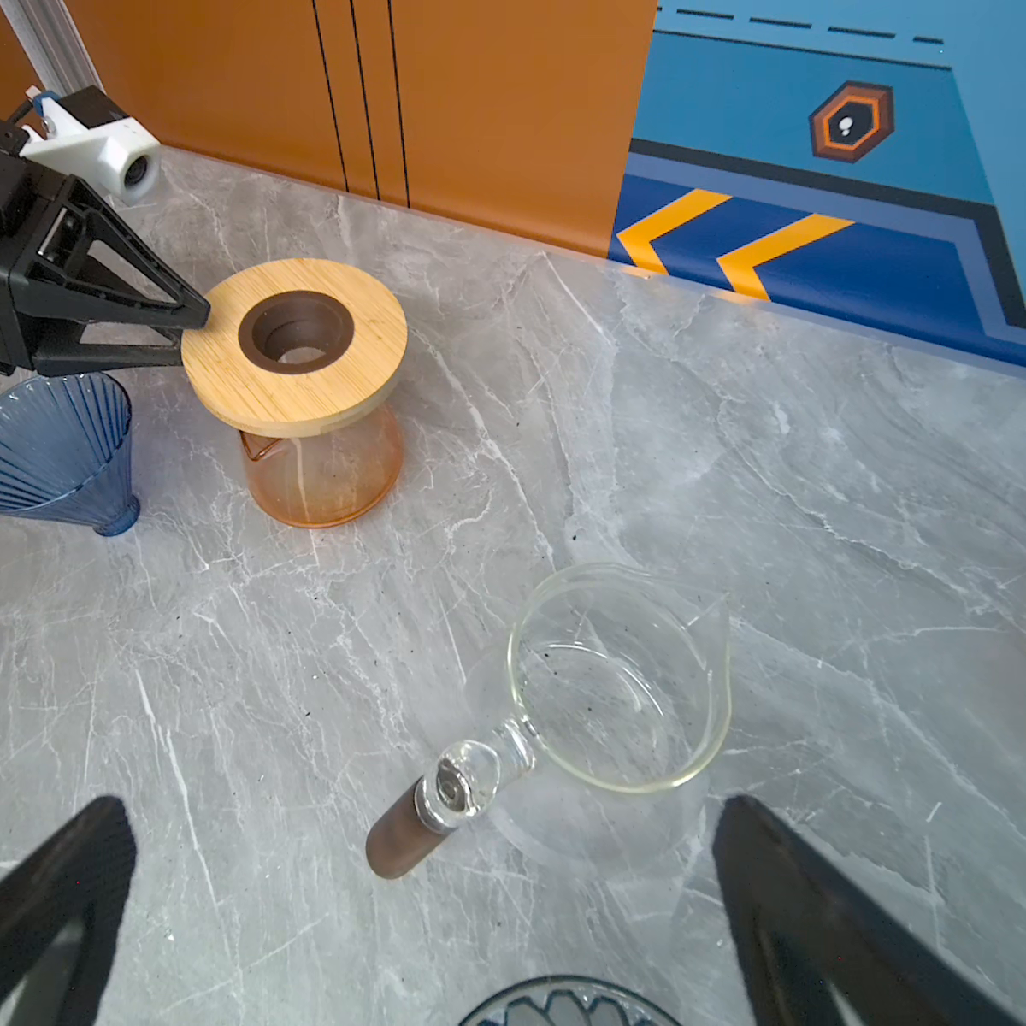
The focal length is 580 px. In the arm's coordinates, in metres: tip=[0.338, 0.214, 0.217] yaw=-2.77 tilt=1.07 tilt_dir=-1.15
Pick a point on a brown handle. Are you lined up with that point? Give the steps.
Brown handle: pixel (403, 842)
Going straight down, the gripper lands at: (462, 881)
Error right in the picture: about -0.020 m
Error up in the picture: about 0.009 m
Picture right, in the arm's axes = (cos(yaw), sin(yaw)) = (cos(-2.77), sin(-2.77)) = (-0.932, -0.363)
Picture up, in the arm's axes = (-sin(yaw), cos(yaw)) = (0.363, -0.932)
Move = error right * picture right + error up * picture up = -0.020 * (-0.932, -0.363) + 0.009 * (0.363, -0.932) = (0.022, -0.001) m
Goal = tip + move = (0.338, 0.214) + (0.022, -0.001) = (0.360, 0.213) m
Distance to move = sqrt(0.022^2 + (-0.001)^2) = 0.022 m
Lined up (within 0.02 m)? 0.022 >= 0.02, so no
